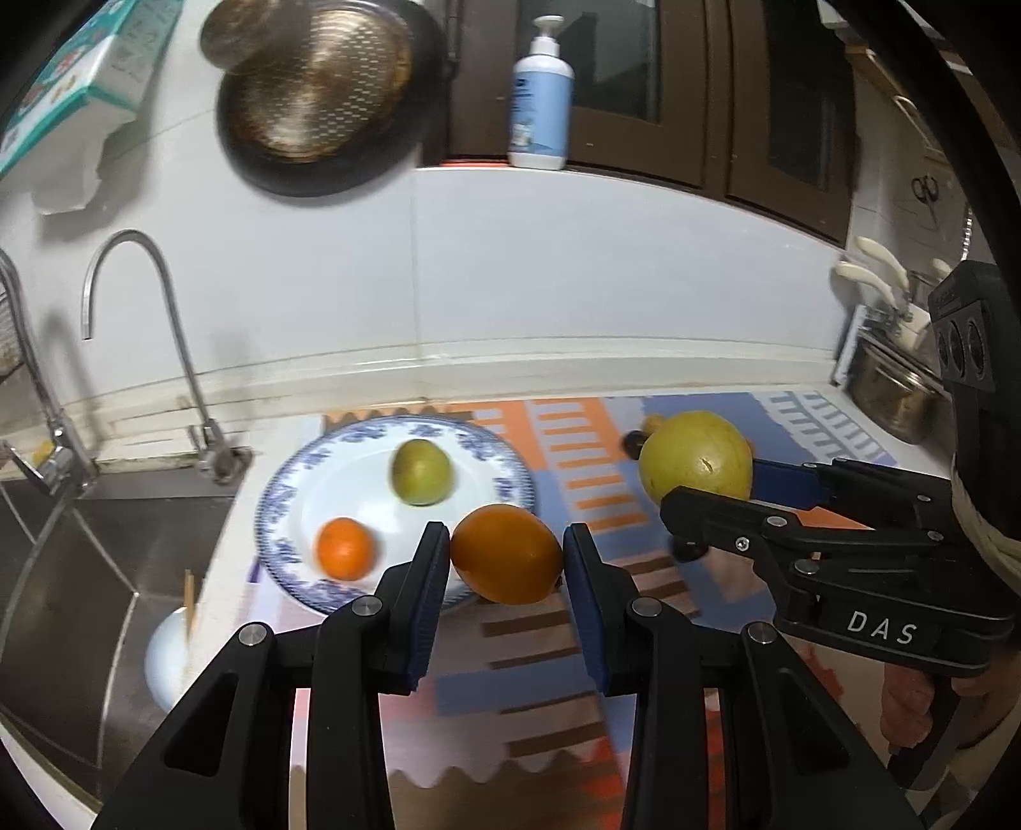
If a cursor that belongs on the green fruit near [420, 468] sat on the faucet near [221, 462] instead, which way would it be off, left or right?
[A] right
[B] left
[B]
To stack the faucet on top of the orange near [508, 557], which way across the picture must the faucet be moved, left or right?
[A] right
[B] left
[A]
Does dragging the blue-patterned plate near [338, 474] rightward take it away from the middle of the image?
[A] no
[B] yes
[A]
